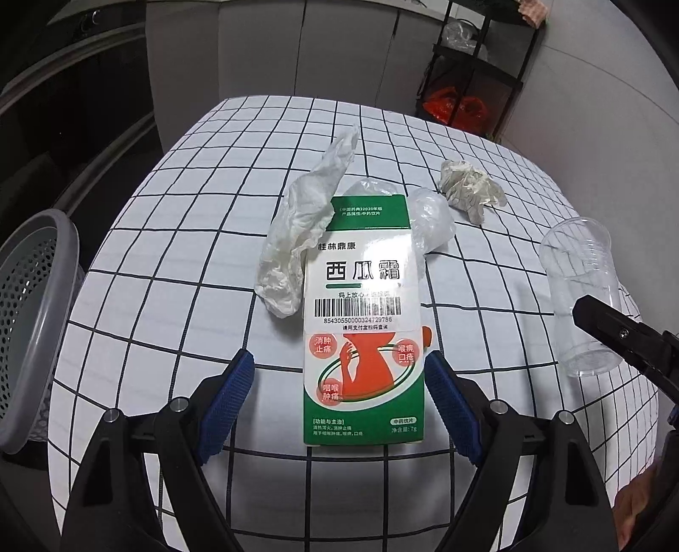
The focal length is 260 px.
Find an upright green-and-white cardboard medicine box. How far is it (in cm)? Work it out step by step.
Location: (364, 323)
Edge pixels: (303, 317), (420, 317)
Apparent size = 420 - 303 = 117 px
Physical size ≈ 5.1 cm
Distance = focal length · physical size / apparent size = 260 · 5.1 / 117 = 11.3 cm
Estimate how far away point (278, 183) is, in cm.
21.9
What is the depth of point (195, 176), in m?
0.215
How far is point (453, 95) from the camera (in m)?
0.644
